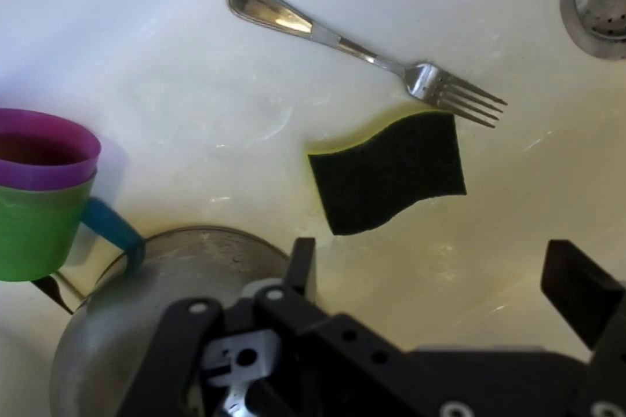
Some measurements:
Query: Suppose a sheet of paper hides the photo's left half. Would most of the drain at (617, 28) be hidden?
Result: No
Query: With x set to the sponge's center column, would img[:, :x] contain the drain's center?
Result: No
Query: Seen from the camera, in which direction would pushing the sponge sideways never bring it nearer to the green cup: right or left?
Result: Right
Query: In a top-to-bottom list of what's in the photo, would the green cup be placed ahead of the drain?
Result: No
